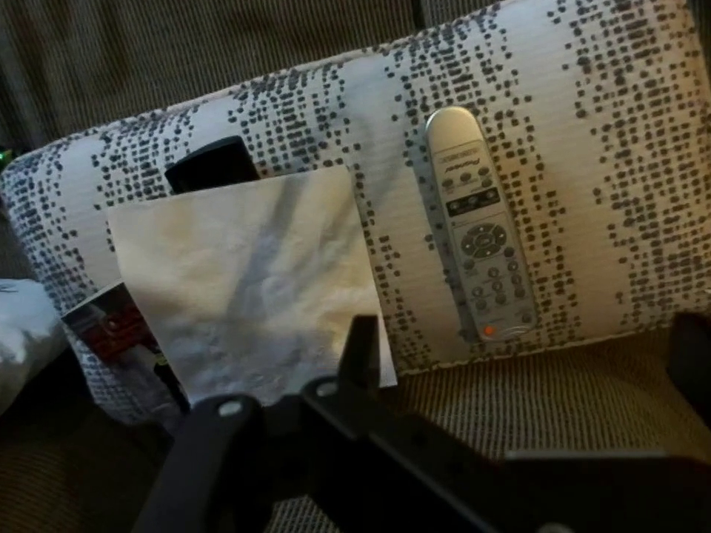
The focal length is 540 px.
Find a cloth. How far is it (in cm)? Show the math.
Pixel: (252, 282)
Edge pixels: (143, 316), (370, 267)
Apparent span = √((370 − 143)² + (316 − 267)²) = 232 px
Real span ≈ 16.4 cm
Distance = focal length × real span ÷ apparent span = 540 × 16.4 ÷ 232 = 38.2 cm
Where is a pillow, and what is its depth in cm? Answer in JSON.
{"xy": [615, 222], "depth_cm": 37.6}
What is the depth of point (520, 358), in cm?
45.7
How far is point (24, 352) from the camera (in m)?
0.521
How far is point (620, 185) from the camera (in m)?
0.372
